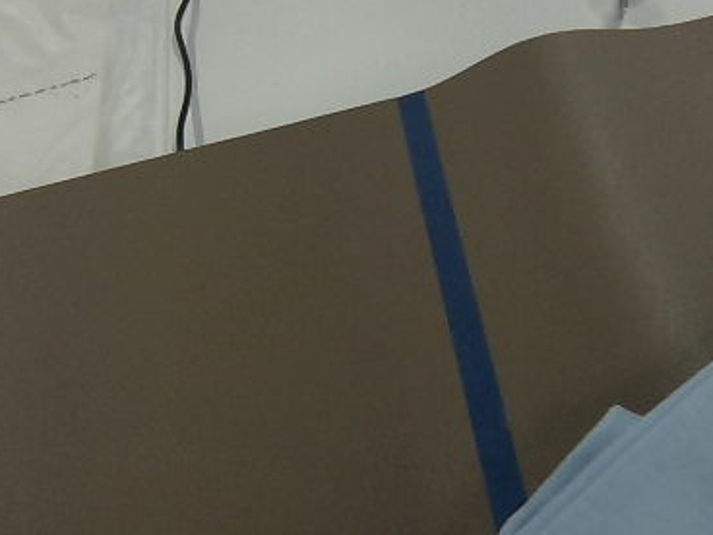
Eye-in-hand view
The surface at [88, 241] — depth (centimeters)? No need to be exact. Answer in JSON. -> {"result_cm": 32}
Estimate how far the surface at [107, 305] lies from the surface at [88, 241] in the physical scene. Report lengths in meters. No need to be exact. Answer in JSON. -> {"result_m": 0.03}
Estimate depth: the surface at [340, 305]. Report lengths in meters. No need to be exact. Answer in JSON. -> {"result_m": 0.28}
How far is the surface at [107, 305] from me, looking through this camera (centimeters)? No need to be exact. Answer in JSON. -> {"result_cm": 30}
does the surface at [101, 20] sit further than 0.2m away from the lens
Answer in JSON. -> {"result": true}
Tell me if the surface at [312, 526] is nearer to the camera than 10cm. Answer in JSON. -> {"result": false}
